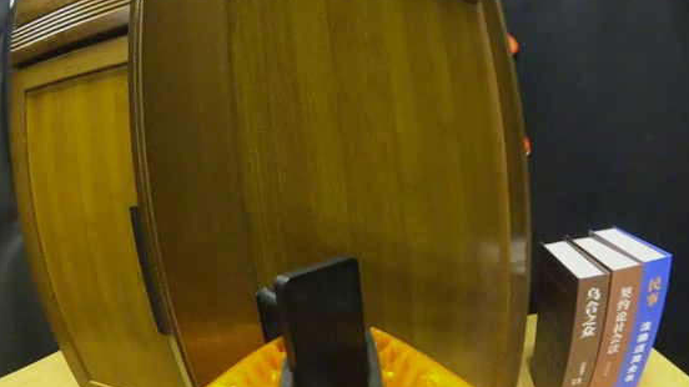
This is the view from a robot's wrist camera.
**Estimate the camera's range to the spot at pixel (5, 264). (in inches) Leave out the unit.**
36

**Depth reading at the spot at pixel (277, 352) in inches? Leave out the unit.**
5

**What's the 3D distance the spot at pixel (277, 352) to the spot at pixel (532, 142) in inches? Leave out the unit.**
32

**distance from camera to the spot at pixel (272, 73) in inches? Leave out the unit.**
7

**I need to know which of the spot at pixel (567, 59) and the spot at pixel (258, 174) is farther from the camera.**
spot at pixel (567, 59)

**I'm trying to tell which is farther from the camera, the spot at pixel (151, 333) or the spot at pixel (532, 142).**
spot at pixel (532, 142)

